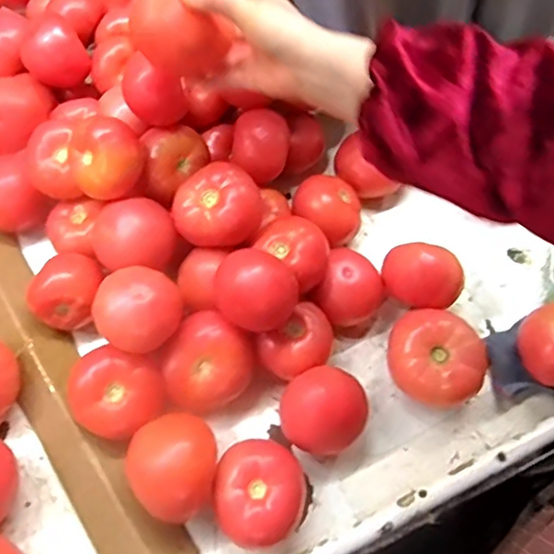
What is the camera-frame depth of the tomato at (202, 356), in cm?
53.9
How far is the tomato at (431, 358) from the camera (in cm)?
56.1
